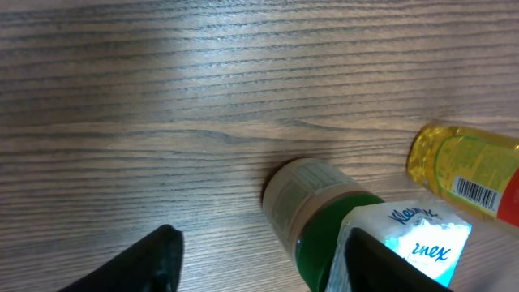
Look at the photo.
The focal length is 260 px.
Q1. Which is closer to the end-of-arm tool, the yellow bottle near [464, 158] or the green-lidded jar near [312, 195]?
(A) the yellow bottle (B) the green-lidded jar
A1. B

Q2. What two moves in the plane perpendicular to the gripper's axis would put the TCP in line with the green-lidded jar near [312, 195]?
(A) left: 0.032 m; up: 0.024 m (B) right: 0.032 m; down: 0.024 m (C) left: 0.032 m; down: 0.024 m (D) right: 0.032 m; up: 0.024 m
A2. B

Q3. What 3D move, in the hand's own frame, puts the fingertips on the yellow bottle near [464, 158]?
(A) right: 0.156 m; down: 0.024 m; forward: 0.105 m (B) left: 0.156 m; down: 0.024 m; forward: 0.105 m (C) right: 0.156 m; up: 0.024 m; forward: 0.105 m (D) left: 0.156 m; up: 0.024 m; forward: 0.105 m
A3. A

